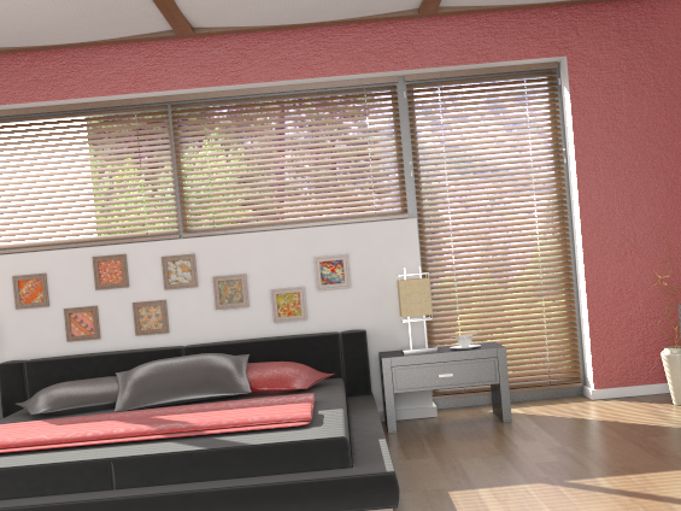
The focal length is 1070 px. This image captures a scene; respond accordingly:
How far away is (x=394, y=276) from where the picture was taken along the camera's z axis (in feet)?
21.0

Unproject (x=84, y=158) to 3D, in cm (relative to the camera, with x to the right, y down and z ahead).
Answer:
(-159, -60, 669)

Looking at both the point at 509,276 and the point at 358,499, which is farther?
the point at 509,276

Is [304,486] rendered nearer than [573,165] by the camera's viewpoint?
Yes

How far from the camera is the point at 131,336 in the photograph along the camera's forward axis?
6.40 meters

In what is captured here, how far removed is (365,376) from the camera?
20.4 feet

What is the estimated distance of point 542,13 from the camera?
652 cm

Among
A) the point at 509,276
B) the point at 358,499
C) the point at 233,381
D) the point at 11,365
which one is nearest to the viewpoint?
the point at 358,499

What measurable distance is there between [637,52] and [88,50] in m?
3.32

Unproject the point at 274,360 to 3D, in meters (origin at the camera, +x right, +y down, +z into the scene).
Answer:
(-0.39, 0.62, 6.22)

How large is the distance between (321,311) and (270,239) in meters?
0.53

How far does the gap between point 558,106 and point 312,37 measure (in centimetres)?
159

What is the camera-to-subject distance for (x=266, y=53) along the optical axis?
6.51 meters

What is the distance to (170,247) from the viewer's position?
6404 millimetres

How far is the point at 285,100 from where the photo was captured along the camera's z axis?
6.75 meters

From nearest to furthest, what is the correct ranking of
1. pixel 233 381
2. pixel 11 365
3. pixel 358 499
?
pixel 358 499 → pixel 233 381 → pixel 11 365

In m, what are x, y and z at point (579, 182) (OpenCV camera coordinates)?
(1.45, -0.44, 6.52)

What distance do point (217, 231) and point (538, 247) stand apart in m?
2.01

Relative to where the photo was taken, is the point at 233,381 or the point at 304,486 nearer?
the point at 304,486

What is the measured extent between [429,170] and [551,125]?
809mm

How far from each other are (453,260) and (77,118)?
2.52 m

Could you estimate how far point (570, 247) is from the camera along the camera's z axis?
6.69m

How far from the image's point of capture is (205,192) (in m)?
6.74
